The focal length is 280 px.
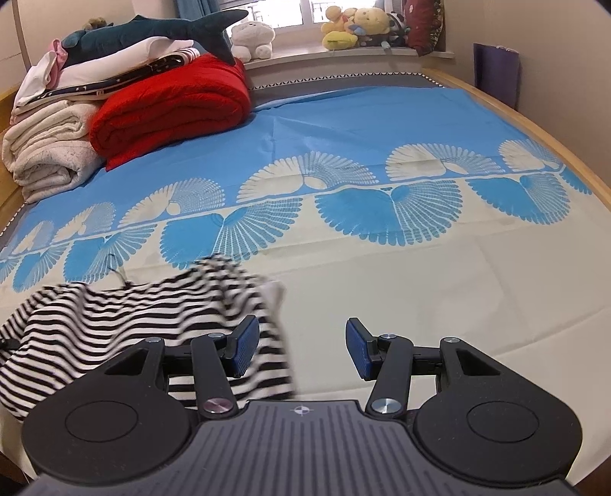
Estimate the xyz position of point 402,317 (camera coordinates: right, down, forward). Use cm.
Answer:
(11.3, 6.9, 31.0)

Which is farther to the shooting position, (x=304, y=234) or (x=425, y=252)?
(x=304, y=234)

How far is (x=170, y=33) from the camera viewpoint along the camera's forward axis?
0.70m

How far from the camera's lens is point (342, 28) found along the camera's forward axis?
40.88 inches

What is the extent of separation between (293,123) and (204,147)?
27.0 centimetres

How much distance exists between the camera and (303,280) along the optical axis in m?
0.37

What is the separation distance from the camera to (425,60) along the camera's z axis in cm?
103.9

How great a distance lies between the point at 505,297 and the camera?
29.6 centimetres

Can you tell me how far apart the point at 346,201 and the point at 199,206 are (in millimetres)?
289

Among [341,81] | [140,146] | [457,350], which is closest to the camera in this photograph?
[457,350]

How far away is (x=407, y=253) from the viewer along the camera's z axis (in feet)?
1.23

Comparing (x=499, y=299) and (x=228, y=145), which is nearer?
(x=499, y=299)

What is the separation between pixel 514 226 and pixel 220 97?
822 mm

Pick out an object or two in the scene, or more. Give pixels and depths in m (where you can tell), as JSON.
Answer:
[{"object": "plush shark", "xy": [152, 32]}, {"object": "rolled red blanket", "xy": [172, 102], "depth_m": 0.709}]

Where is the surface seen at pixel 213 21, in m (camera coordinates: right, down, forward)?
(-0.304, -0.790, 0.678)

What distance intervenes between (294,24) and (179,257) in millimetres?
2042

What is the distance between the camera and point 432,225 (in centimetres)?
40.6

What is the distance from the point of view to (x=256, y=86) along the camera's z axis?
1.12 m
